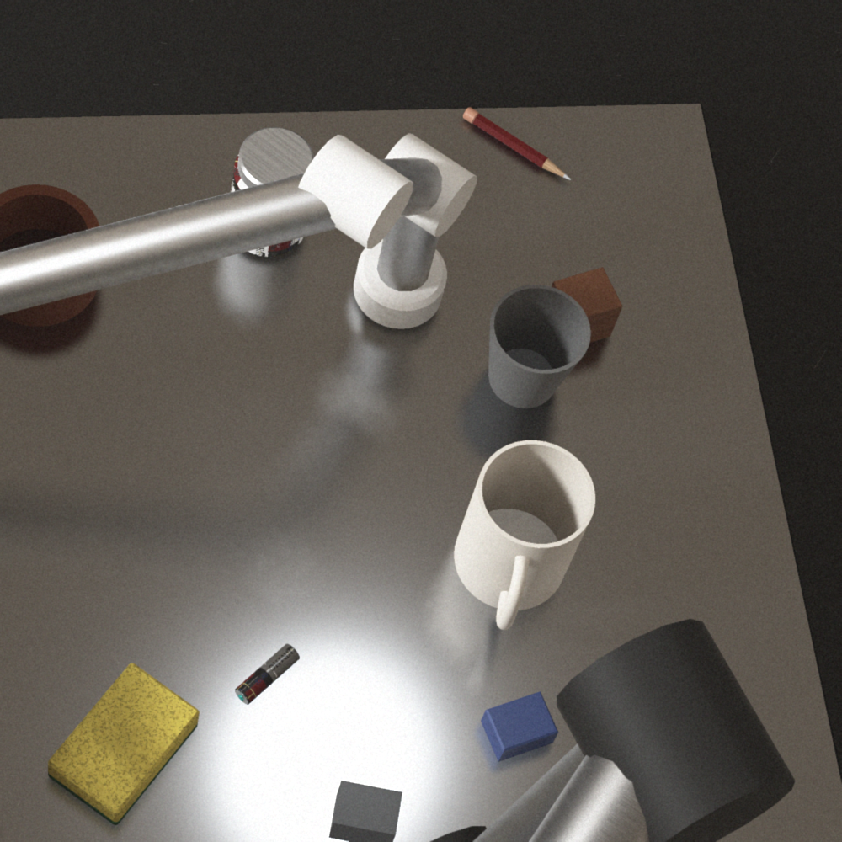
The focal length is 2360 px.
Give the depth of the spot at pixel (396, 279) relative to the camera. Answer in meters. Leave out the unit.
Answer:
1.76
Checking: how far is the spot at pixel (567, 532) from my camera right now in meters? Leave out the unit.
Answer:
1.70
Looking at this photo, what's the depth of the battery at (267, 674) in meters? Leave out the unit.
Answer:
1.63
